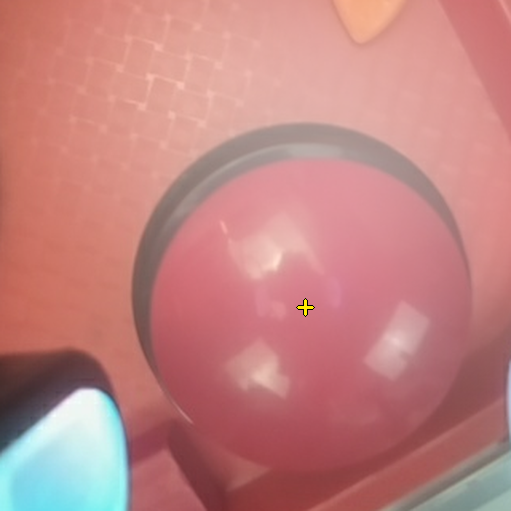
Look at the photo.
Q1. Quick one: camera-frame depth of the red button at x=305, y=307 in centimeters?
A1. 10.8 cm.

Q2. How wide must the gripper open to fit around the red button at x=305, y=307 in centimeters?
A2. 7.0 cm.

